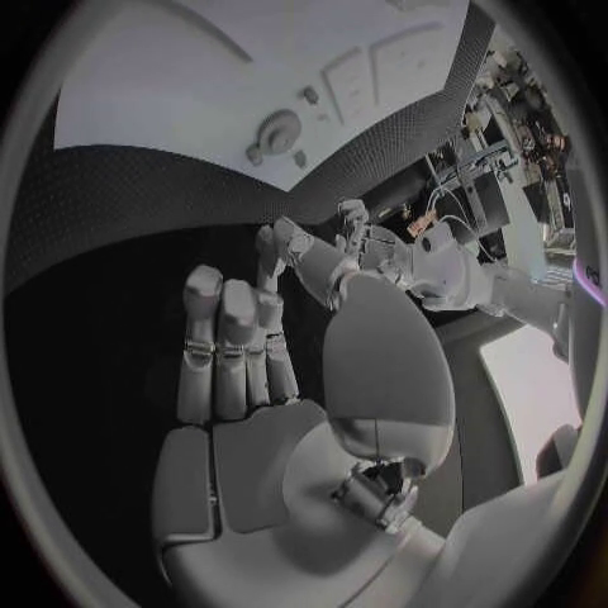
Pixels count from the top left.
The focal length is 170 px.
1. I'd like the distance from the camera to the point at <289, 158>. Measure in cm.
Around 25.3 cm.
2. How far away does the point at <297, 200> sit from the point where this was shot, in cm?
Around 42.9 cm.
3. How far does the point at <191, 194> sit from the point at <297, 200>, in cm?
Around 28.6 cm.
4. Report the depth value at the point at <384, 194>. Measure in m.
Around 1.098 m.
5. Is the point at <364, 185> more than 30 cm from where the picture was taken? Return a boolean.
True
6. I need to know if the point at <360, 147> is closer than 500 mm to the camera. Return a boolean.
True
